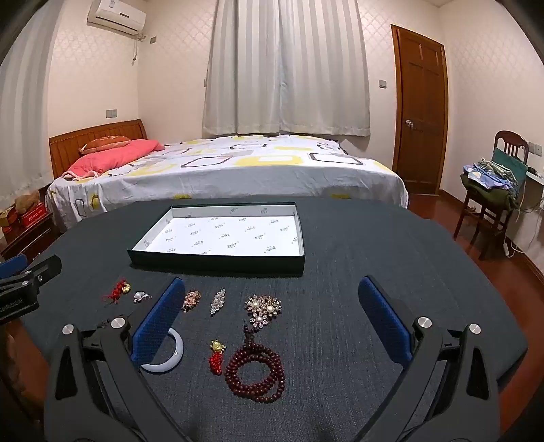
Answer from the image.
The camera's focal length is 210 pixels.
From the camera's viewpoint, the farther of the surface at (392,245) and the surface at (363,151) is the surface at (363,151).
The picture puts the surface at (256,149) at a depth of 116cm.
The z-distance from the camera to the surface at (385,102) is 173cm.
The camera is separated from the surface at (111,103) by 144cm.
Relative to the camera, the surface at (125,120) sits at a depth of 173cm.
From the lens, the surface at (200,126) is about 201cm away.
